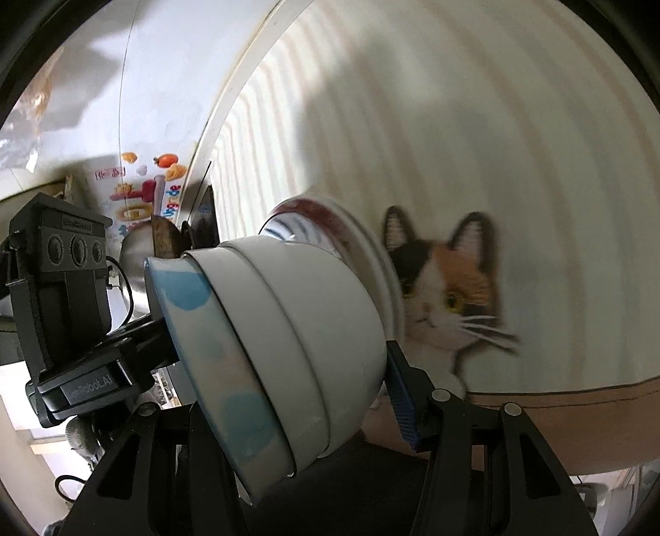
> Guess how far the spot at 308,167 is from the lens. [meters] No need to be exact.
0.24m
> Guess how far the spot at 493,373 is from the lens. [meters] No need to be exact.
0.14m
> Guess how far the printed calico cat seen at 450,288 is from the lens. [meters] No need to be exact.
0.16m
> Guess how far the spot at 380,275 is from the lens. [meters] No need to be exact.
0.16m
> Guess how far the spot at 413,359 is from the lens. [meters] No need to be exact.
0.19m
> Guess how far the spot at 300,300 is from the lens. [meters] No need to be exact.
0.08m
